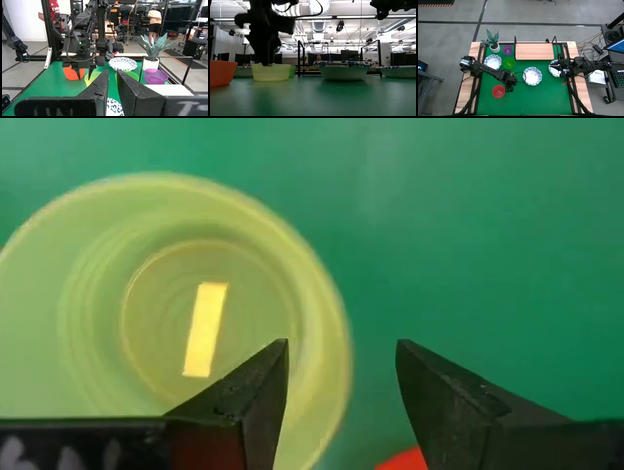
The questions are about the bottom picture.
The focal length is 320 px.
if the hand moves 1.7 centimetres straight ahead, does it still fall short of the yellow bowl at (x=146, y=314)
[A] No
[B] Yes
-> B
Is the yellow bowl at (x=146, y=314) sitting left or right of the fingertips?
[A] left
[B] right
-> A
